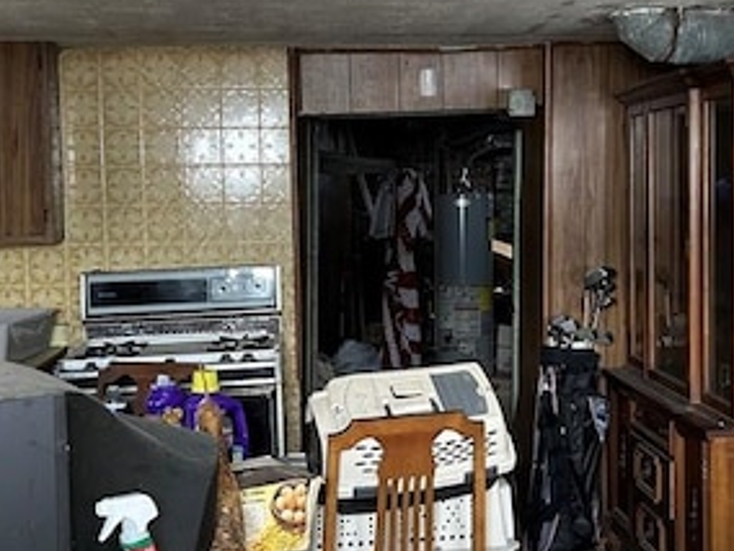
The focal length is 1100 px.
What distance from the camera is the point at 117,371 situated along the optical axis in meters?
3.62

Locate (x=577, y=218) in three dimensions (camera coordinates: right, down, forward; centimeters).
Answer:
(93, -25, 482)

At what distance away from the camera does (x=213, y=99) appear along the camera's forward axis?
4929 millimetres

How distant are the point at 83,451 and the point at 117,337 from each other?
3158 mm

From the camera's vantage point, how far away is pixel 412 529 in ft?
9.00

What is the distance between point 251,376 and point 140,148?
1199mm

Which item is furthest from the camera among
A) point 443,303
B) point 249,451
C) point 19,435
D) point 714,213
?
point 443,303

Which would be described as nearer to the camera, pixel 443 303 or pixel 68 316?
pixel 68 316

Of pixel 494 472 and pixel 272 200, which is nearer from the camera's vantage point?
pixel 494 472

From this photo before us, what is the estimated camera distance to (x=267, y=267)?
4979 mm

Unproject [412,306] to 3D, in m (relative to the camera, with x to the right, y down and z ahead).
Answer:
(0.31, 0.21, 7.39)

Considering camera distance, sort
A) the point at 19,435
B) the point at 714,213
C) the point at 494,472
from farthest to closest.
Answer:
the point at 714,213, the point at 494,472, the point at 19,435

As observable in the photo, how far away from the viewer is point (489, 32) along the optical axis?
436 cm

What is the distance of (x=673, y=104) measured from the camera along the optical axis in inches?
154

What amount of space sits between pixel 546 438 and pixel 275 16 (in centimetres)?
194

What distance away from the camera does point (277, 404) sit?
14.8 feet

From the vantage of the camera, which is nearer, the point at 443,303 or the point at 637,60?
the point at 637,60

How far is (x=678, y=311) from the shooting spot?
395cm

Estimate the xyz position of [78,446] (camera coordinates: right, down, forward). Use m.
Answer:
(-0.46, 0.27, 1.79)

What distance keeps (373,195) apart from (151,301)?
9.80ft

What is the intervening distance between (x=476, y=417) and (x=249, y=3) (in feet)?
5.06

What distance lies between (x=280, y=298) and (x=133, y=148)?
93 centimetres

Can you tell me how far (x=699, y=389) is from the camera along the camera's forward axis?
3.77m
